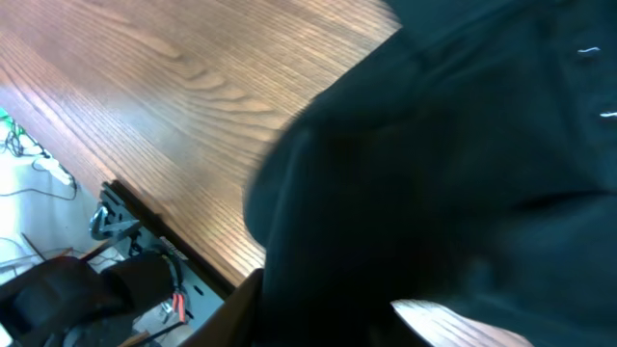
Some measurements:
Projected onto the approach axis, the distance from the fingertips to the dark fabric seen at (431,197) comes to 13.5 cm.
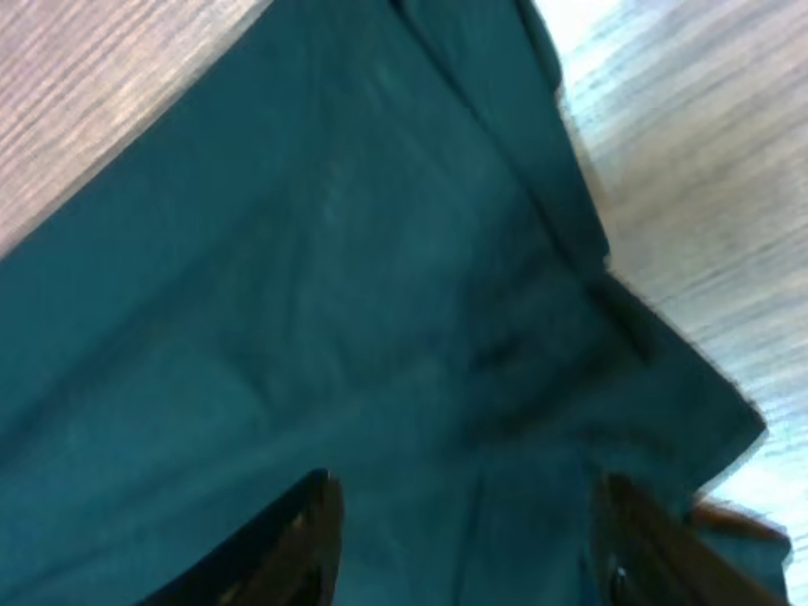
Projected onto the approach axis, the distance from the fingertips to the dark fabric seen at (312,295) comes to 9.8 cm.
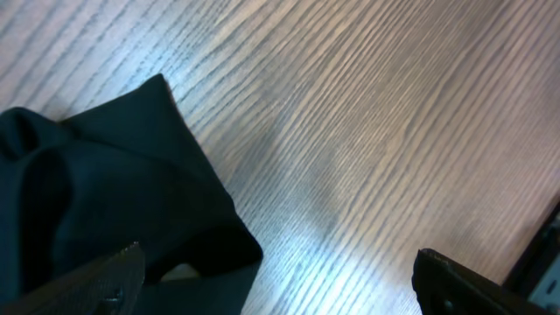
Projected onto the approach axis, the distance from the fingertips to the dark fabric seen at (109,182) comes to 8.1 cm.
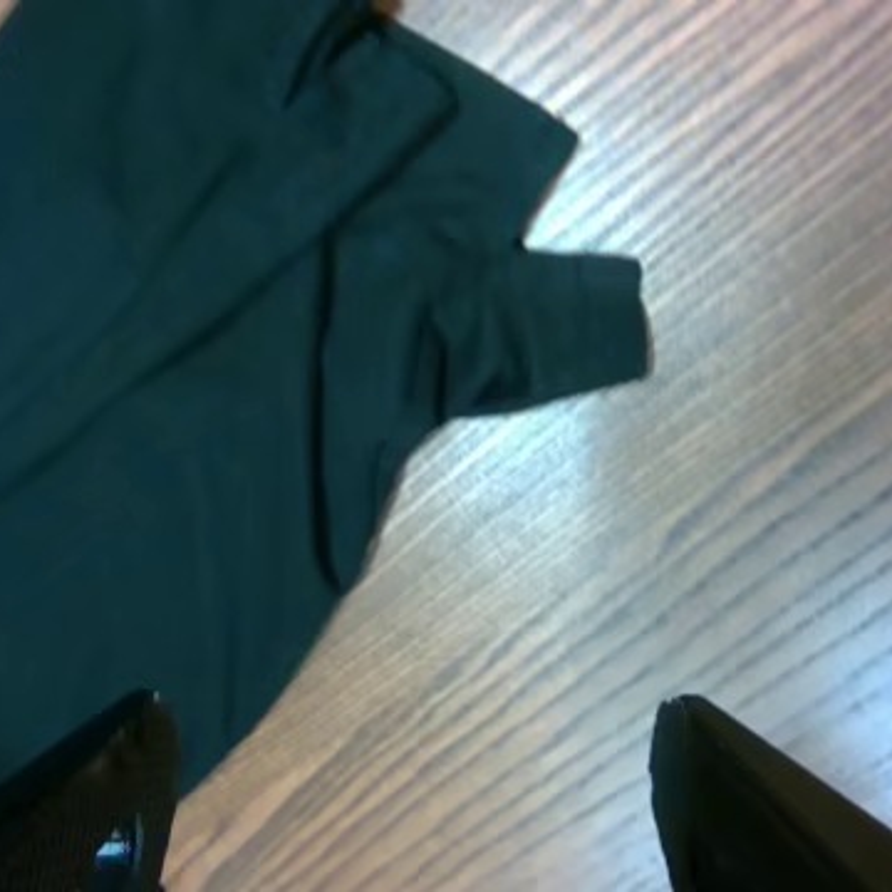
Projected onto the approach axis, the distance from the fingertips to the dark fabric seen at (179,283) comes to 23.4 cm.
